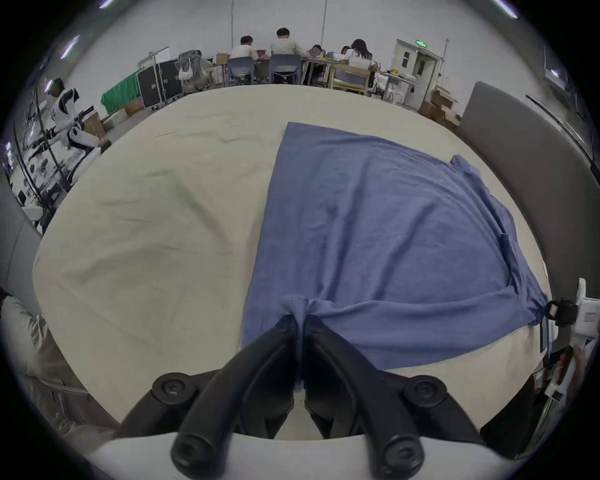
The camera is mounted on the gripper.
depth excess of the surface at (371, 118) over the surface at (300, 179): 9.9 inches
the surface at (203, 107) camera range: 21.2 inches
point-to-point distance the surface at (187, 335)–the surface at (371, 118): 29.5 inches
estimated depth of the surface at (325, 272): 6.8 inches
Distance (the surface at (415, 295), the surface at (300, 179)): 8.5 inches
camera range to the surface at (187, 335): 5.2 inches
